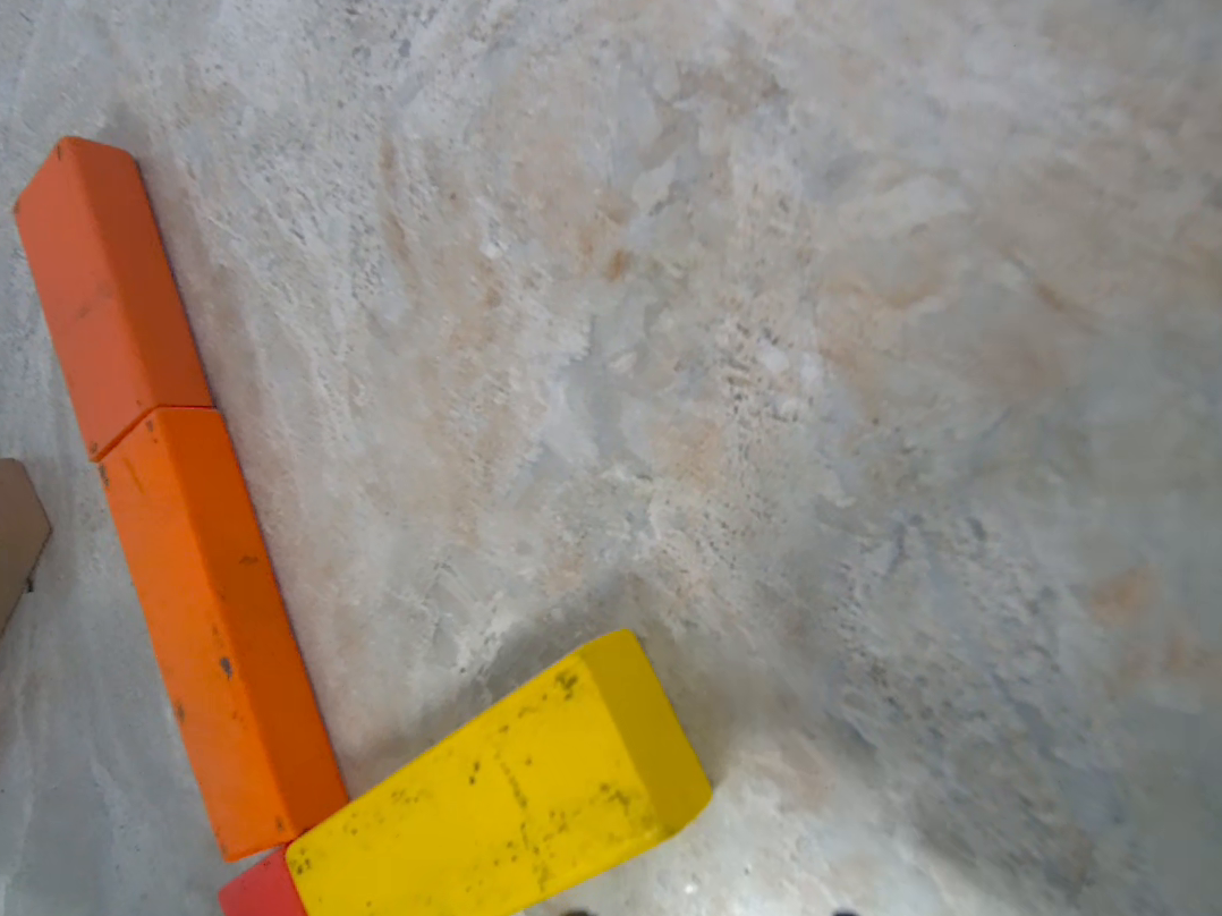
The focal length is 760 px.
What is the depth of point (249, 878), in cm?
16.1
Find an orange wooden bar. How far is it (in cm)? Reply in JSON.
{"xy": [220, 632], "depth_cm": 15.7}
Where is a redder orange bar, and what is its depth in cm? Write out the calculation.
Location: (113, 289)
Opposite edges: (61, 141), (146, 414)
Apparent span = sqrt((146 - 61)^2 + (414 - 141)^2) = 286 px
Real span ≈ 6.0 cm
Depth = focal length * real span / apparent span = 760 * 6.0 / 286 = 15.9 cm
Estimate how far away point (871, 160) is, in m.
0.103
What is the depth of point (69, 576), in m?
0.212
